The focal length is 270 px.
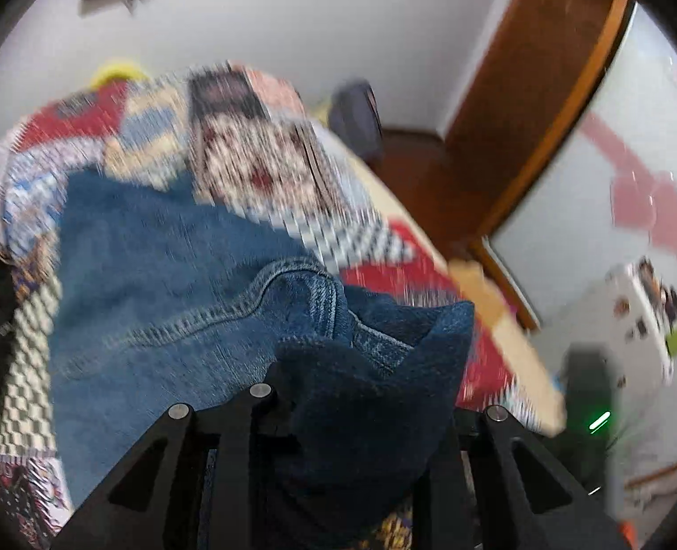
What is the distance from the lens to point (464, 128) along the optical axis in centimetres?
162.9

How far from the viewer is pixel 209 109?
346 millimetres

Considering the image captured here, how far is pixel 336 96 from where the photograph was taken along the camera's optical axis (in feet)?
3.879

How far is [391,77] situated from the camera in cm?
128.2

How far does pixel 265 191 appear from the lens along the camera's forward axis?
34.5 centimetres

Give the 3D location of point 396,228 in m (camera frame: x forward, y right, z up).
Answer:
(0.381, 0.083, 0.066)

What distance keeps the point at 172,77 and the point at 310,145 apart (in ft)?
1.261

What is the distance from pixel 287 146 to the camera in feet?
1.275

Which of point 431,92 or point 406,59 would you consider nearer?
point 406,59

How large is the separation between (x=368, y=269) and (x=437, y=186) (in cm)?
126.3

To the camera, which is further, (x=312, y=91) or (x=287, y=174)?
(x=312, y=91)

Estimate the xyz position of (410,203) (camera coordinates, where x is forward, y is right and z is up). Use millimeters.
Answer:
(1203, 331, 329)

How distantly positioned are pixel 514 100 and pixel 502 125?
0.205m

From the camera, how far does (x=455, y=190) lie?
1.388m

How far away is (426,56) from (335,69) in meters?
0.610

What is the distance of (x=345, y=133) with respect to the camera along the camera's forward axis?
3.944 feet

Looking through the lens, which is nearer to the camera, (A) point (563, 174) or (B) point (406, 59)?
(A) point (563, 174)

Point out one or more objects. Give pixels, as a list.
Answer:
- jeans [161,305]
